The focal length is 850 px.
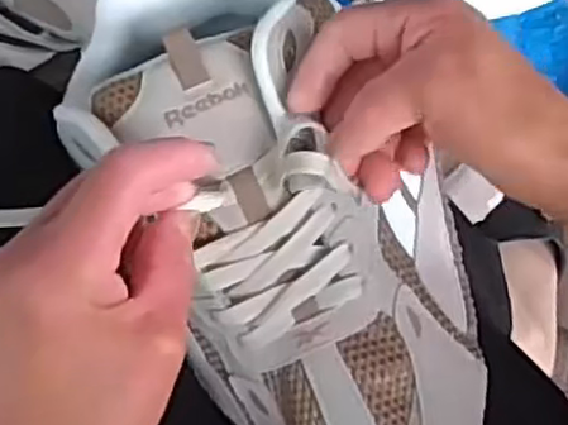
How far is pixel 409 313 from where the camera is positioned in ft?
1.133

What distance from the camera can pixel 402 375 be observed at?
0.335m

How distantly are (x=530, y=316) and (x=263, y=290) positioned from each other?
0.340 meters

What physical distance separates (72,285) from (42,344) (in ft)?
0.056

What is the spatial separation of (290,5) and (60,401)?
175 millimetres

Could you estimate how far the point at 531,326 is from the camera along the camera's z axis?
61.1 cm

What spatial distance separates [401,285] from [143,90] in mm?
128

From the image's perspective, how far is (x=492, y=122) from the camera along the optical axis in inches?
10.90

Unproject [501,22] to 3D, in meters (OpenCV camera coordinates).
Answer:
(0.183, -0.160, 0.691)

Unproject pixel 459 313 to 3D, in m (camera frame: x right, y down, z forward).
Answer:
(0.075, 0.042, 0.361)

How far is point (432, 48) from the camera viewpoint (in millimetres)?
286

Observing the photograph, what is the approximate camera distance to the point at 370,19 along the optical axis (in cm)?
30.6

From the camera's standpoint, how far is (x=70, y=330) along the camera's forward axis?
0.817ft

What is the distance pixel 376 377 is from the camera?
33.2 cm

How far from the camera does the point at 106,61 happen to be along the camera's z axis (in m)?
0.377

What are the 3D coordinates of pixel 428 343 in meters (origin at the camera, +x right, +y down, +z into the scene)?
(0.059, 0.052, 0.347)
